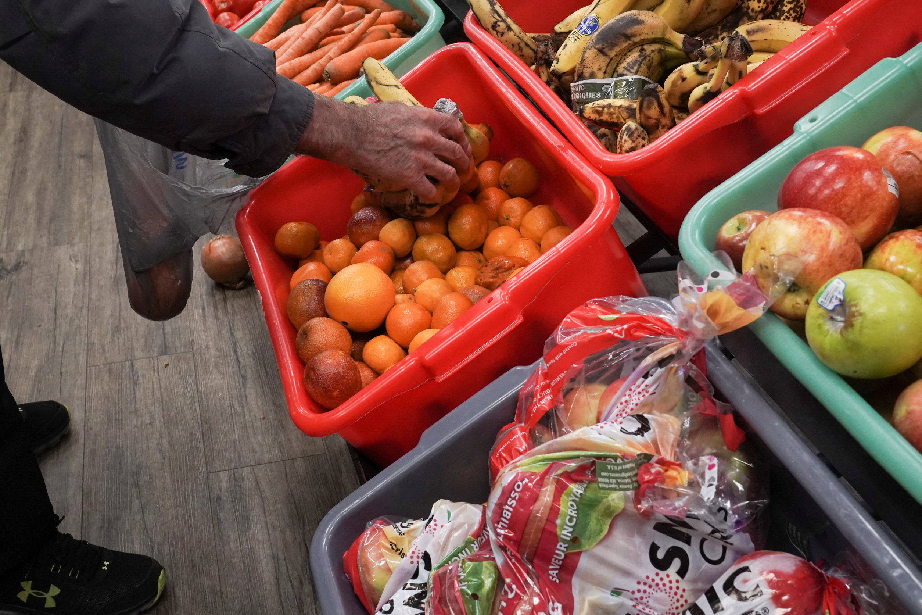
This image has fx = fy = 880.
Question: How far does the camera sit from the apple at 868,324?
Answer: Around 68 cm

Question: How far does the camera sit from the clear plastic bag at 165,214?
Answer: Around 118 cm

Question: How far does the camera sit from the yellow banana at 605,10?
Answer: Around 110 cm

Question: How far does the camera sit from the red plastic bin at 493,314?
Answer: Around 87 cm

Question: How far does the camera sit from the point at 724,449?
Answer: Around 75 cm

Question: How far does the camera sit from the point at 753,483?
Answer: Around 74 cm

